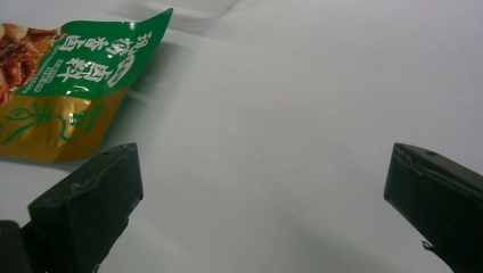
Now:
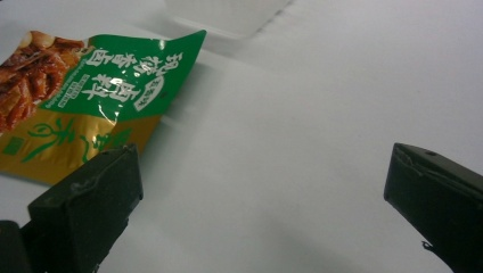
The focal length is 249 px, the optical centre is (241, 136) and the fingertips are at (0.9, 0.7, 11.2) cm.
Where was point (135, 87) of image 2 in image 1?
[108, 68]
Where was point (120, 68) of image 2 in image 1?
[92, 51]
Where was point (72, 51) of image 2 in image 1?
[45, 39]
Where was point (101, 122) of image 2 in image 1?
[77, 101]
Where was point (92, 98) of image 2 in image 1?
[67, 80]
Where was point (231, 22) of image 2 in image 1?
[200, 1]
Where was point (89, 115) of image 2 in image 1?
[64, 96]
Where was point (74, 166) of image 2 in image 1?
[53, 143]
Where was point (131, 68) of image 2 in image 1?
[104, 50]
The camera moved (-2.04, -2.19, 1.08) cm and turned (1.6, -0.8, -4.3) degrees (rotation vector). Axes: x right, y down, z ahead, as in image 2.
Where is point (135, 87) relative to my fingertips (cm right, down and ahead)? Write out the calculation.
Same point in image 1: (108, 68)
Lens distortion: small
Without the rotation = (108, 68) rotated by (-1.6, 0.8, 4.3) degrees = (119, 66)
Parallax in y = 66 − 87 = -21 px
Pixels from centre = 66 − 136 = -70 px
Depth = (focal length × move down − pixels from centre × move ahead) / parallax = (249 × (-2.19) − (-70) × 1.08) / (-21) = (-545.31 − (-75.6)) / (-21) = -469.71 / (-21) = 22.4 cm
Right of the camera = (x − centre x) × depth / focal length = (135 − 241) × 22.4 / 249 = -9.5 cm
Down from the camera = (y − centre y) × depth / focal length = (87 − 136) × 22.4 / 249 = -4.4 cm
Offset = (right, down, depth) − fingertips = (-9.5, -4.4, 22.4) − (0.9, 0.7, 11.2) = (-10.4, -5.1, 11.2) cm
Would the fingertips close on that exact spot? no
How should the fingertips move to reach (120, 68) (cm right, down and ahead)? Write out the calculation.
Same point in image 1: (92, 51)
Lens distortion: small, but the shift is too small to rely on once the turn is undone
Estimated depth ≈ 22.9 cm
Right of the camera = (x − centre x) × depth / focal length = (120 − 241) × 22.9 / 249 = -11.1 cm
Down from the camera = (y − centre y) × depth / focal length = (68 − 136) × 22.9 / 249 = -6.3 cm
Offset = (right, down, depth) − fingertips = (-11.1, -6.3, 22.9) − (0.9, 0.7, 11.2) = (-12.0, -7.0, 11.7) cm
Would the fingertips close on that exact spot? no
